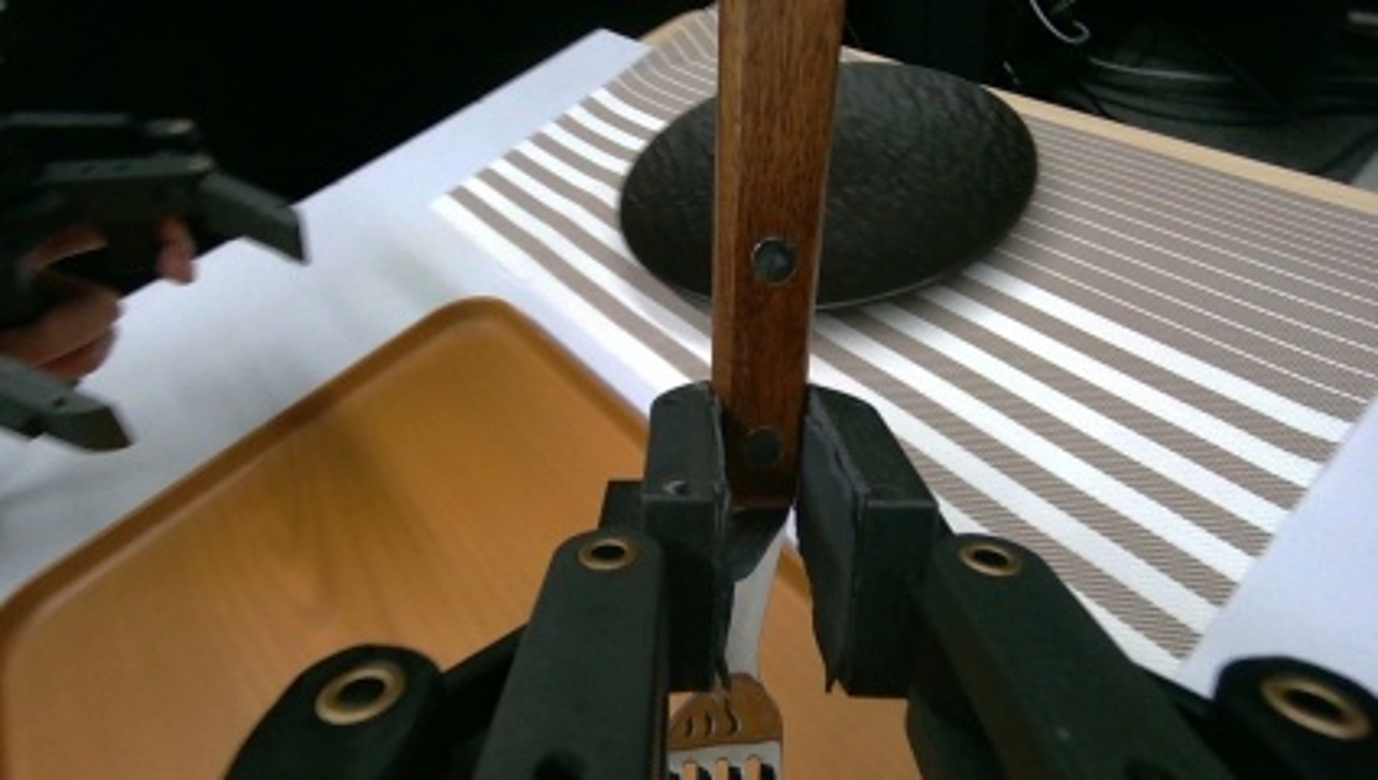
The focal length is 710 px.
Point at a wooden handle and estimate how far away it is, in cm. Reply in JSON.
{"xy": [778, 34], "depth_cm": 7.4}
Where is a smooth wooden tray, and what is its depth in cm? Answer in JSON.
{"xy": [372, 528], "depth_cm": 29.8}
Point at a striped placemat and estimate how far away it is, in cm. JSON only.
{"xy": [1122, 385], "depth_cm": 27.2}
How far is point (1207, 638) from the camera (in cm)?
21.1
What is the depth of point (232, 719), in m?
0.255
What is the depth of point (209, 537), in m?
0.313
